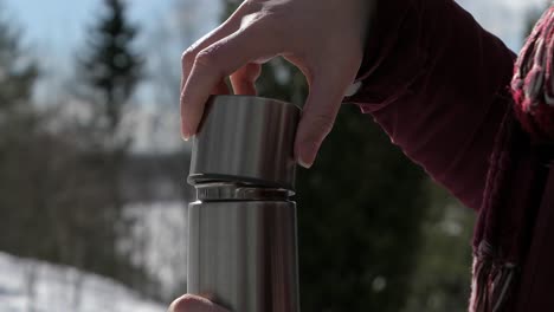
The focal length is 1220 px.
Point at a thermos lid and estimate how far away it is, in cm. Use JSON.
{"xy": [245, 142], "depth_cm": 79.1}
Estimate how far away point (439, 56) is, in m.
0.964
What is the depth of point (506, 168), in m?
0.863
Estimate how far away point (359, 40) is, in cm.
85.9
